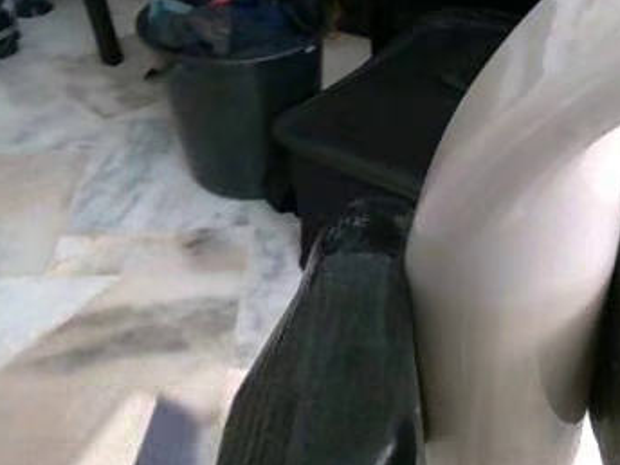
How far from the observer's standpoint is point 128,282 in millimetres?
1076

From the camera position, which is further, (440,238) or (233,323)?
(233,323)

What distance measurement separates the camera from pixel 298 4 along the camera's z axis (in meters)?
1.112

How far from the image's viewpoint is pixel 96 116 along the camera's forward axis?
139.7 centimetres

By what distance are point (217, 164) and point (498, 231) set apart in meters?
1.107

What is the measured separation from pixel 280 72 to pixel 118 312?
15.62 inches

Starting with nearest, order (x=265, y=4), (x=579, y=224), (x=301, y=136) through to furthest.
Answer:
(x=579, y=224), (x=301, y=136), (x=265, y=4)

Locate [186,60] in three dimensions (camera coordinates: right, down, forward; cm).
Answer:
(-16.3, -23.4, 101.5)

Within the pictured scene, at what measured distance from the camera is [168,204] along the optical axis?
47.04 inches

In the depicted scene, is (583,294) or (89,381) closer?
(583,294)

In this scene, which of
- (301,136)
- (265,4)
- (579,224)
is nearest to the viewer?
(579,224)

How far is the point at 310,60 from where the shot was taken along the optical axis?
1.057m

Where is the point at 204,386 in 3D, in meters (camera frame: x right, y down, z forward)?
(-0.128, 0.191, 0.933)

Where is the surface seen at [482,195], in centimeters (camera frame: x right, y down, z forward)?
(1.4, -0.3, 6.0)

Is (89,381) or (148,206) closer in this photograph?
(89,381)

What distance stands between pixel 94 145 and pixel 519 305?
52.51 inches

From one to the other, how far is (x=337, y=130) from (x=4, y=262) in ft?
1.803

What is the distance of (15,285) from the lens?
1.089 metres

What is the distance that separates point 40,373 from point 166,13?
0.534 meters

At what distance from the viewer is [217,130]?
3.606ft

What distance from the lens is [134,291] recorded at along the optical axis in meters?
1.061

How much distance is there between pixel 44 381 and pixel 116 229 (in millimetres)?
277

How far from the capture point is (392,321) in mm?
66
